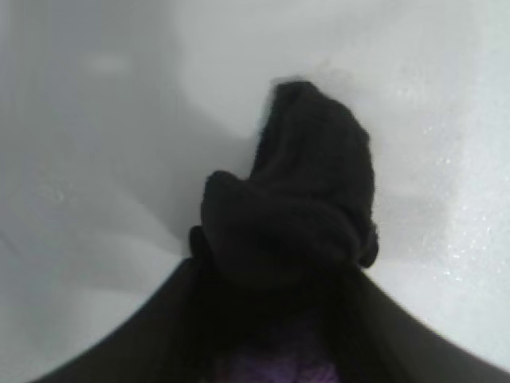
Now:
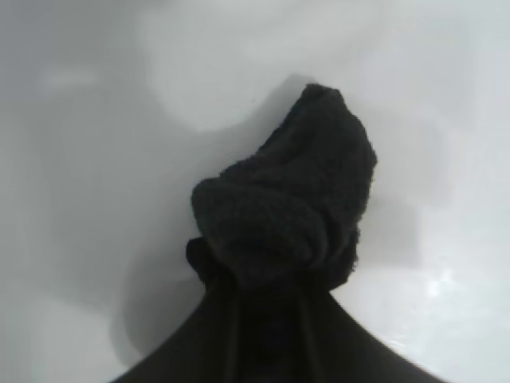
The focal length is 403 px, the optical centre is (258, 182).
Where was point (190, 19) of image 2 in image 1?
out of view
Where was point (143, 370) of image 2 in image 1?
on the gripper
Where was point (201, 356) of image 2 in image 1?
on the gripper
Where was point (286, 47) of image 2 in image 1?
out of view
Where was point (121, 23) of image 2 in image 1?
out of view
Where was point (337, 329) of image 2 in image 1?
on the gripper
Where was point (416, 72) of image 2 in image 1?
out of view
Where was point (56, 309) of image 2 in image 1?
out of view
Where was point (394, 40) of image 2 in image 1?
out of view
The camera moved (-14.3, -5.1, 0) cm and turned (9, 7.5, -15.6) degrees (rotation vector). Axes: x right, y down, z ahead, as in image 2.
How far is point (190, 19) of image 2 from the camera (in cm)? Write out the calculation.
Same point in image 1: out of view, so can't triangulate
Depth by eye ~ 13.4 cm
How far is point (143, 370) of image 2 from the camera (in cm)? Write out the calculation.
Same point in image 1: it moves with the camera, so can't triangulate
Depth by eye ~ 6.5 cm
